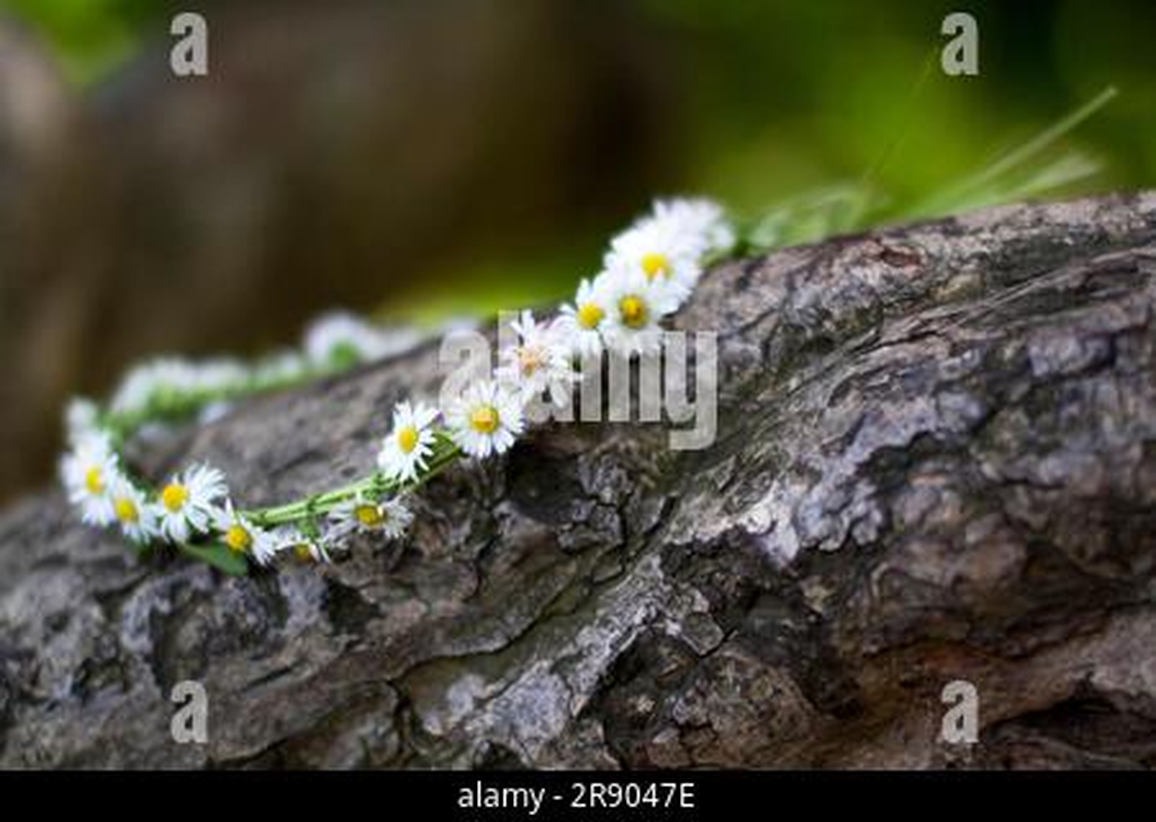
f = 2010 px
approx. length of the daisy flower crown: 17.0 centimetres.
